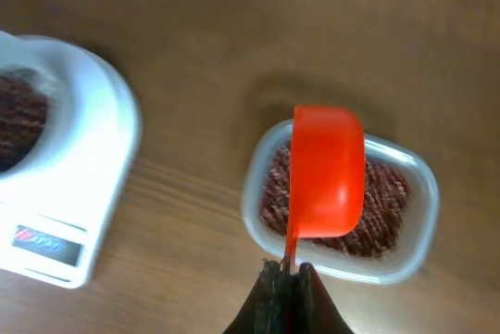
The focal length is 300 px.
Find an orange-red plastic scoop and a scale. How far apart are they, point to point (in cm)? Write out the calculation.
Orange-red plastic scoop: at (311, 213), depth ≈ 10.0 cm
Scale: at (58, 194), depth ≈ 28.2 cm
Difference in the image plane ≈ 22.9 cm
Depth difference = 28.2 - 10.0 = 18.2 cm
Total distance = √(difference in the image plane² + depth difference²) = √(22.9² + 18.2²) = 29.3 cm
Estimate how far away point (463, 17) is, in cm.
35.1
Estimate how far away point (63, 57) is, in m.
0.275
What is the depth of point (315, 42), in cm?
33.6
